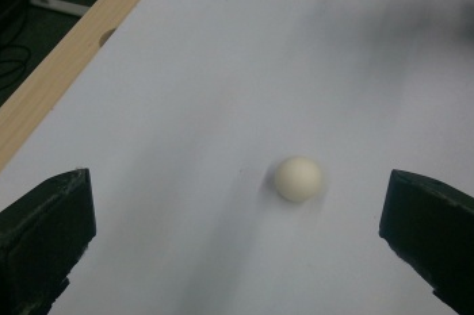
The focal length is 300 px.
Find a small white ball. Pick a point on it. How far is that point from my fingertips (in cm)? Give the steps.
Where the fingertips would meet: pixel (236, 179), depth ≈ 11.4 cm
Small white ball: pixel (298, 173), depth ≈ 24.7 cm
Ahead = object depth - fingertip depth = 24.7 - 11.4 = 13.3 cm
Right of the fingertips ≈ 6.4 cm
Down from the fingertips ≈ 0.4 cm
Distance = √(ahead² + right² + down²) = √(13.3² + 6.4² + 0.4²) = 14.8 cm
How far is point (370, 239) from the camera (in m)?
0.252
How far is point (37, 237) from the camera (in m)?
0.063
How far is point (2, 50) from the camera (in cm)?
159.7
